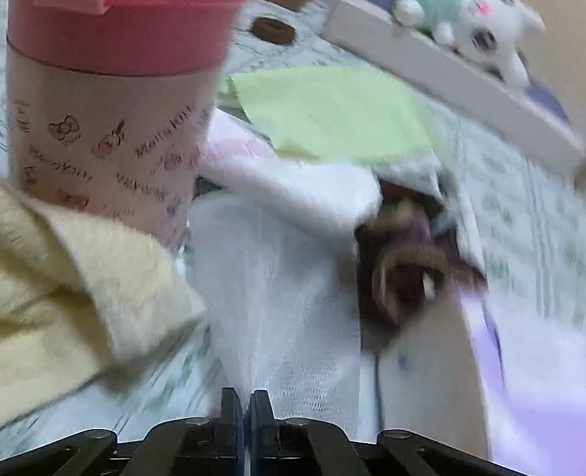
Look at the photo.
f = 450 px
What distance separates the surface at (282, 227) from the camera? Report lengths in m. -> 0.218
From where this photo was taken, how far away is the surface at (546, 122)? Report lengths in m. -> 0.469
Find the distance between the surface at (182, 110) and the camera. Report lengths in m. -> 0.145
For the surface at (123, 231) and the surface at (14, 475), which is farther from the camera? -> surface at (123, 231)
